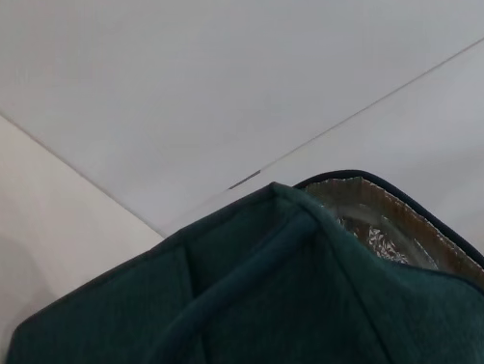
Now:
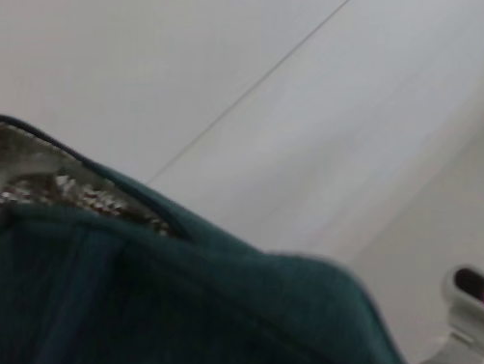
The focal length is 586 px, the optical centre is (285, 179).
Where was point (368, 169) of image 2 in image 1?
out of view
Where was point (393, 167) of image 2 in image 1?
out of view
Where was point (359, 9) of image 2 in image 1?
out of view
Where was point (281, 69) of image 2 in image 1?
[449, 63]
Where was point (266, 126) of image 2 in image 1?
[416, 120]
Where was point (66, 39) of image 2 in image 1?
out of view
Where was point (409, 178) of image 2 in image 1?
out of view
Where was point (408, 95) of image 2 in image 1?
out of view
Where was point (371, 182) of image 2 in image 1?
out of view
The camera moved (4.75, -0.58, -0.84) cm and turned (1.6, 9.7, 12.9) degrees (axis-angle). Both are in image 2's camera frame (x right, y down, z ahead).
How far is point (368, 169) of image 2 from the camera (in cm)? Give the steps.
Match in image 1: out of view, so can't triangulate
Depth ~ 126.4 cm
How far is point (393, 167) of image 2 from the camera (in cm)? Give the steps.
Match in image 1: out of view, so can't triangulate
Depth ~ 139.5 cm
